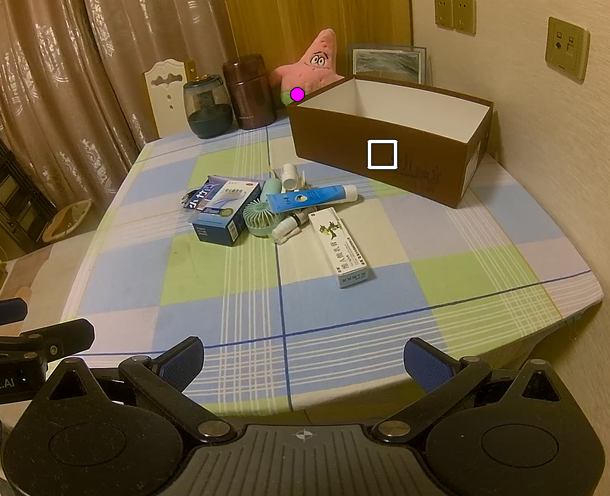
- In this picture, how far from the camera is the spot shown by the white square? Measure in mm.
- 481 mm.
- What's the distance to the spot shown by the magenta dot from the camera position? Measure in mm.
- 709 mm.
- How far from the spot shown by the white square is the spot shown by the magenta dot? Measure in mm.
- 358 mm.
